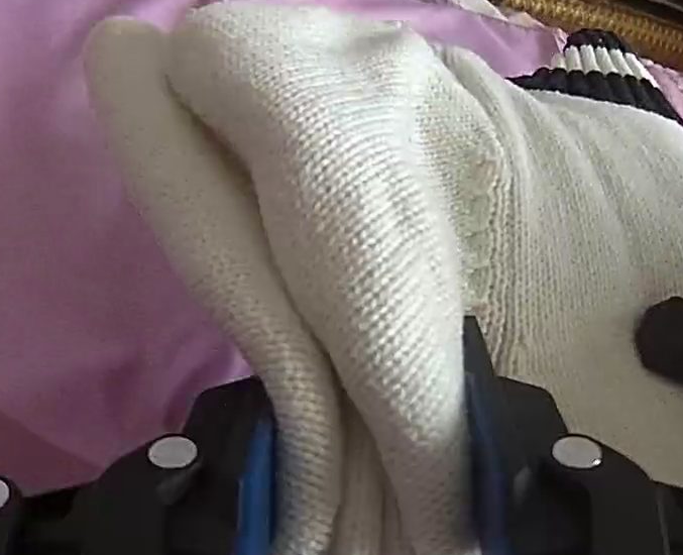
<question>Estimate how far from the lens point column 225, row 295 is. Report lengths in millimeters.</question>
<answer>Around 112 millimeters.</answer>
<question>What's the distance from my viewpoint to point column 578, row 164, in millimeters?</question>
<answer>Around 162 millimeters.</answer>
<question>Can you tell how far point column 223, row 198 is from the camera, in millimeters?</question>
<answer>Around 121 millimeters.</answer>
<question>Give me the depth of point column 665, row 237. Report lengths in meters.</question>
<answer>Around 0.153 meters.</answer>
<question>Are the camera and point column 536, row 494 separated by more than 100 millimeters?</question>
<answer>Nope.</answer>
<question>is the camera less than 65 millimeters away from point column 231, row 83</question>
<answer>Nope.</answer>
